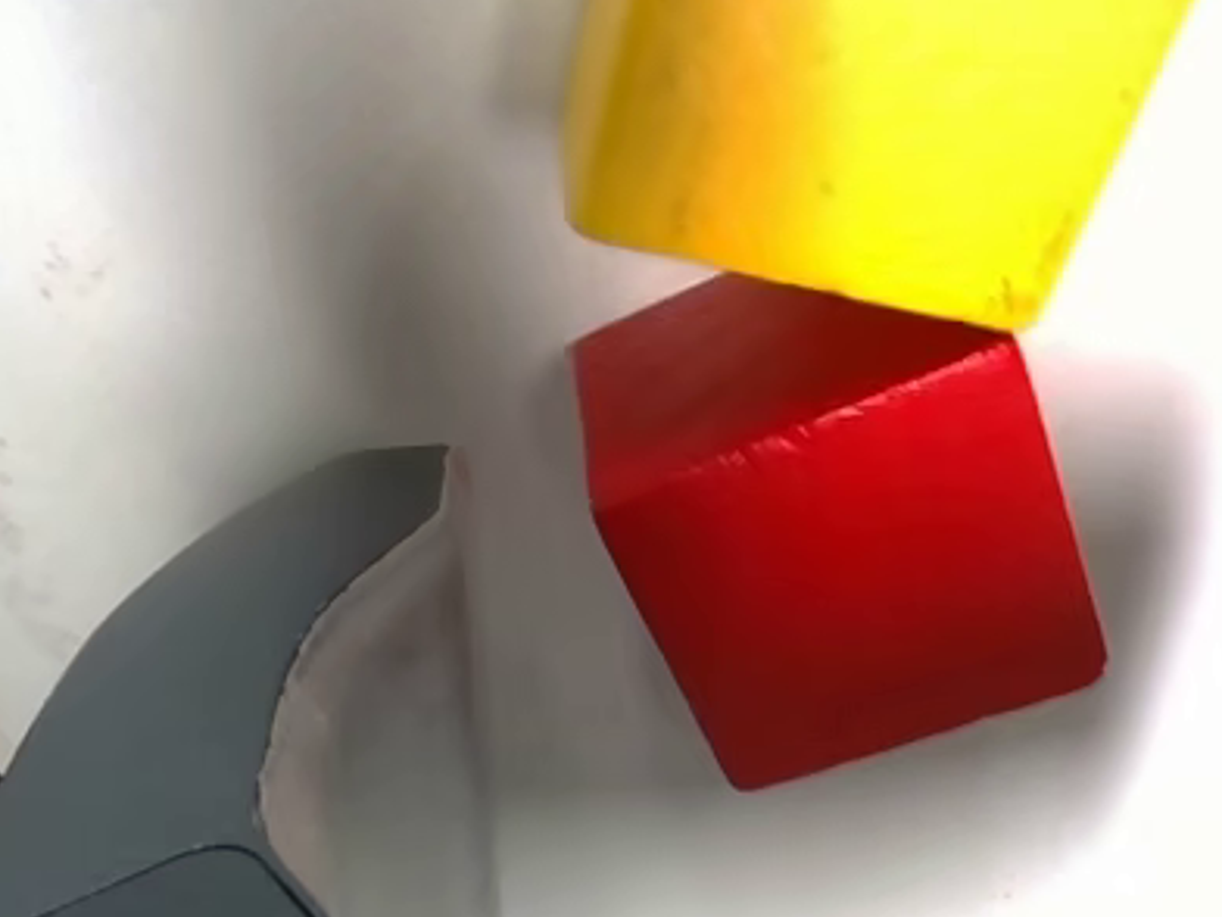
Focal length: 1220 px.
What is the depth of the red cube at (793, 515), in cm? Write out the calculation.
Actual size ≈ 3.9 cm
Edges: (621, 570), (1046, 436)
Size in pixels = sqrt((1046 - 621)^2 + (570 - 436)^2) = 446 px
Distance = focal length * actual size / size in pixels = 1220 * 3.9 / 446 = 10.7 cm
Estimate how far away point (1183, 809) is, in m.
0.18
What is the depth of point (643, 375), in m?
0.13
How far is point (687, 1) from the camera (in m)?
0.09
